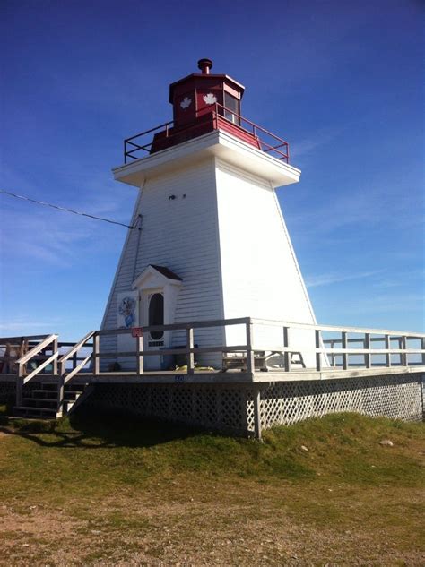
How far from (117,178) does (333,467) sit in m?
11.7

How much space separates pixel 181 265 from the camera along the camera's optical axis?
16.4m

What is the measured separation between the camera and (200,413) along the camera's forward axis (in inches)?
462

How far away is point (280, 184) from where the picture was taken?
1906 centimetres

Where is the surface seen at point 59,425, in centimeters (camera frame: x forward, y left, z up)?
(1184, 320, -299)

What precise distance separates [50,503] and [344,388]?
9209 millimetres

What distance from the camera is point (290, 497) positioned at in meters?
8.38

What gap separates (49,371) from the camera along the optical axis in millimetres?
17484

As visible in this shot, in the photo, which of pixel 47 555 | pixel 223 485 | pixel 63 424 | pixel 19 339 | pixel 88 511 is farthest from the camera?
pixel 19 339

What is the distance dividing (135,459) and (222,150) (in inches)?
370

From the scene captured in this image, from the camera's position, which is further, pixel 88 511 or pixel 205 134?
pixel 205 134

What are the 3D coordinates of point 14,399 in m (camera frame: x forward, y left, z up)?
(14.77, 5.17, -3.02)

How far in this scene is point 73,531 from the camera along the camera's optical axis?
6.45 meters

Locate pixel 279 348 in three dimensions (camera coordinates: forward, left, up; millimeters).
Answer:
(11547, -1365, -1337)

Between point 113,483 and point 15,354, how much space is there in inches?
345

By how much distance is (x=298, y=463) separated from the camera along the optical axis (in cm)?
1040

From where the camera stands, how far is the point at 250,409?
1116 cm

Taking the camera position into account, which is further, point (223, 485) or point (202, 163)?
point (202, 163)

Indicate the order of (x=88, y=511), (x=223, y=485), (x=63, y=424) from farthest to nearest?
(x=63, y=424), (x=223, y=485), (x=88, y=511)

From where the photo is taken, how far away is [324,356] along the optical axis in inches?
712

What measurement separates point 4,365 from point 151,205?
259 inches

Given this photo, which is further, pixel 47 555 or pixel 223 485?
pixel 223 485

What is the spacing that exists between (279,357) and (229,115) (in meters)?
7.87
